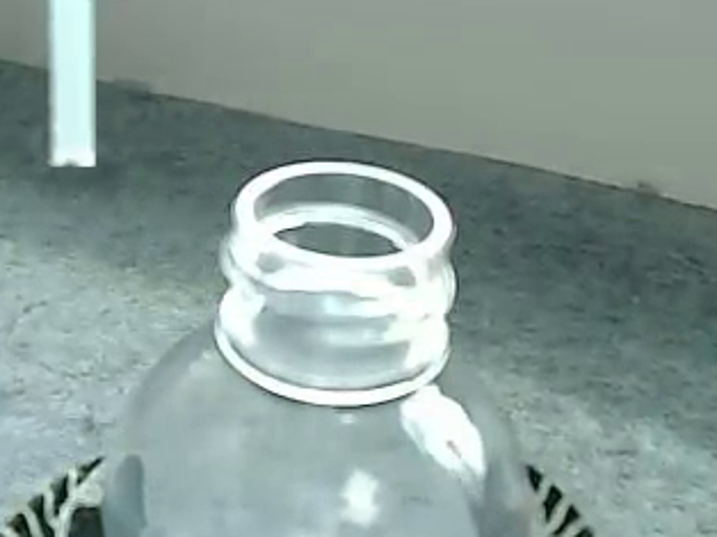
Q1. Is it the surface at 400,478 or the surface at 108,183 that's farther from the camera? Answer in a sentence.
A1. The surface at 108,183 lies farther out.

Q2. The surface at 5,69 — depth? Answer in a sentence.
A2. That's 52.1 centimetres.

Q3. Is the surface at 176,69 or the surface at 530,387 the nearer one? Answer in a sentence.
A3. It's the surface at 530,387.

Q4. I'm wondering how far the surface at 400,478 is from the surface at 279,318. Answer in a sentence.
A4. My estimate is 1.9 centimetres.

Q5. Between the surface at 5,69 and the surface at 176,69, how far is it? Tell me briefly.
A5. About 9.4 centimetres, straight-line.

